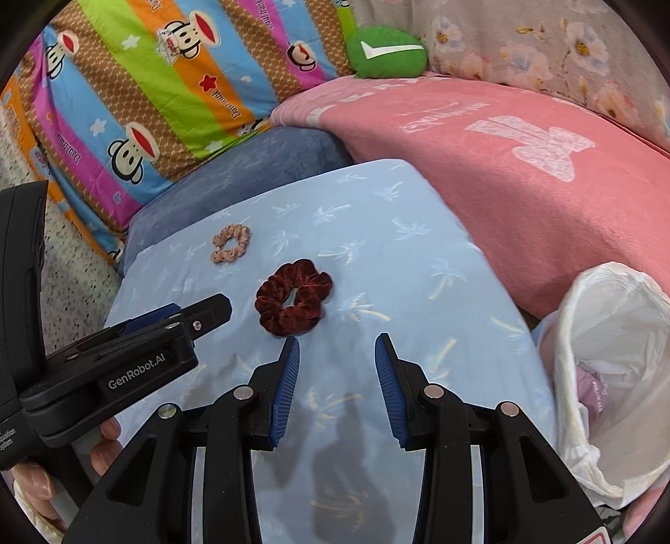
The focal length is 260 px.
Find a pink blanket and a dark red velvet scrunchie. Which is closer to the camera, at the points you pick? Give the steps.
Pink blanket: pixel (464, 134), depth ≈ 34.1 cm
Dark red velvet scrunchie: pixel (313, 286), depth ≈ 25.7 cm
Depths: 25.7 < 34.1
Answer: dark red velvet scrunchie
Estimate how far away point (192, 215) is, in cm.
56.6
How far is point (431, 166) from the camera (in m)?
0.39
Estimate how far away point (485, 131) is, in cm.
33.7
